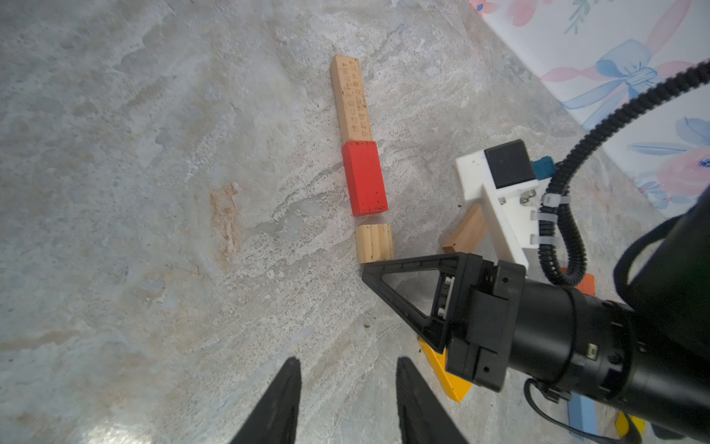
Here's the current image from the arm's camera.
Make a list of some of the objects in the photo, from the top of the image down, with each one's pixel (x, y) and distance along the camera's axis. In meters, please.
- natural wooden block: [346, 75], 0.218 m
- blue wooden block: [545, 167], 0.173 m
- red wooden block: [365, 180], 0.210 m
- natural wooden block: [374, 242], 0.206 m

